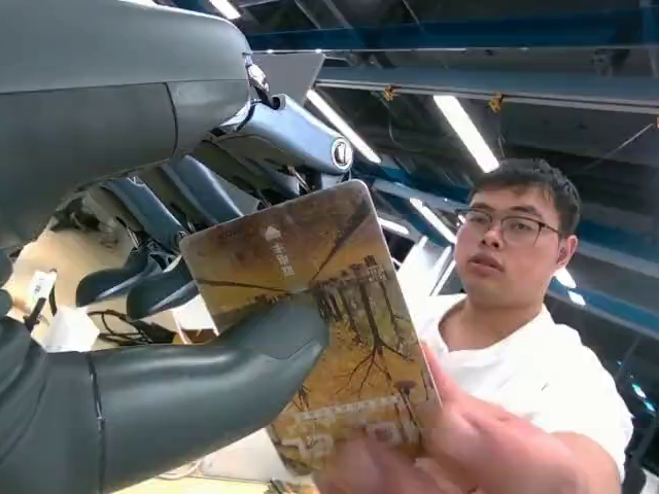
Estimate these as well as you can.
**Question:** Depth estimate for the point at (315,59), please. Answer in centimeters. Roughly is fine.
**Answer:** 56 cm.

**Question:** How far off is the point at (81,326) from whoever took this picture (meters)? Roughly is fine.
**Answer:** 0.42 m.

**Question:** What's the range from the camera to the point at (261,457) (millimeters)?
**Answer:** 510 mm.

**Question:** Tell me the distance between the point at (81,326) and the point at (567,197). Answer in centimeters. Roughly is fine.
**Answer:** 62 cm.

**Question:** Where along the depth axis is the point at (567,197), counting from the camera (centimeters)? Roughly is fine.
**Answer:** 61 cm.

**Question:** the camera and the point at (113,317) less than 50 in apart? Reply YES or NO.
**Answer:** YES.

